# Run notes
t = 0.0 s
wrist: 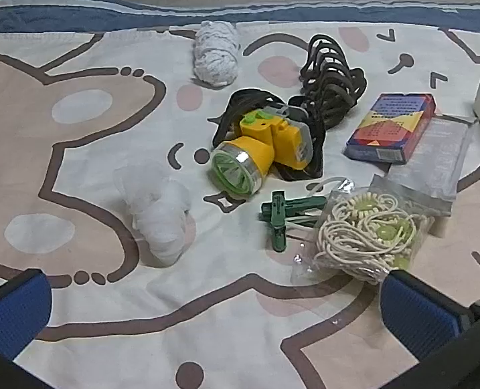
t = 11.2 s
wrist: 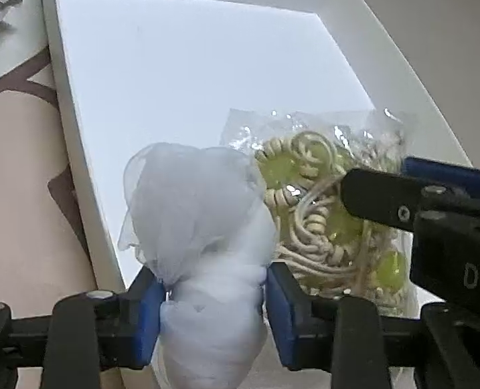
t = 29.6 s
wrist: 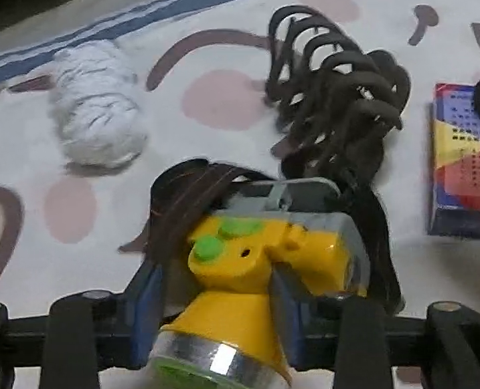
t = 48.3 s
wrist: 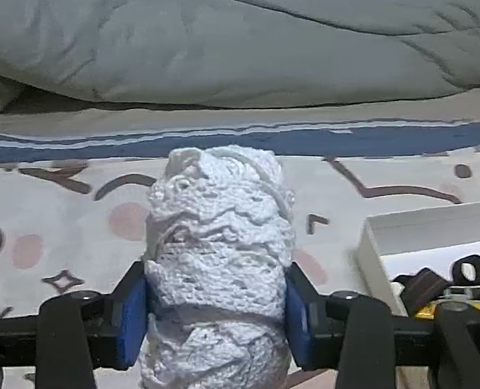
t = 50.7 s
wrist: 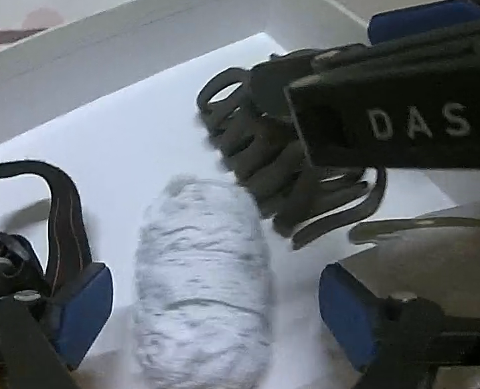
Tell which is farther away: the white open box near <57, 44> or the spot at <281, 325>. The white open box near <57, 44>
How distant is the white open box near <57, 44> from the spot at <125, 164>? Approximately 2.6 in
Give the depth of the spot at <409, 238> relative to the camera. Approximately 7.5 in
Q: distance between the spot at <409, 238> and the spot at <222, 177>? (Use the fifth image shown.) Approximately 3.5 in
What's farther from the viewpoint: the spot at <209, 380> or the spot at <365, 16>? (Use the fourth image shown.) The spot at <365, 16>
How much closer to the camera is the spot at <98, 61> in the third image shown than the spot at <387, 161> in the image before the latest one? 12.1 in
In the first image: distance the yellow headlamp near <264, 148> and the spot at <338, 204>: Approximately 3.2 in
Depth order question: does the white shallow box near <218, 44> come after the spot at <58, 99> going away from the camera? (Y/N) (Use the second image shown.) Y
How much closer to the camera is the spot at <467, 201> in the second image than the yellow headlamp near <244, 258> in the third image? 1.8 in
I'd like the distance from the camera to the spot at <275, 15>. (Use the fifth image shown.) Approximately 11.2 in
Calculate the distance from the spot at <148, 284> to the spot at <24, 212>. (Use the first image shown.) Approximately 5.3 in
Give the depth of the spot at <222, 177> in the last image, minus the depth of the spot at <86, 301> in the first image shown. -4.7 in
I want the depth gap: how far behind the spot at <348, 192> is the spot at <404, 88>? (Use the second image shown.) Approximately 8.7 in
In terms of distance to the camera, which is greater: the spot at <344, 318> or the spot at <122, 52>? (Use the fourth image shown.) The spot at <122, 52>
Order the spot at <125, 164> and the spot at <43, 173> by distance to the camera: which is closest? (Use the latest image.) The spot at <43, 173>
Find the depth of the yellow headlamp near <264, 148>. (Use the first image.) Approximately 16.7 in
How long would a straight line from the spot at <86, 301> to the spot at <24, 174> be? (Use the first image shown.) Approximately 6.2 in
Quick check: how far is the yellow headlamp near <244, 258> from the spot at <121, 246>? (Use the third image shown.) Approximately 3.3 in
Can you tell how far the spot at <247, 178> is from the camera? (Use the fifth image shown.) Approximately 8.5 in
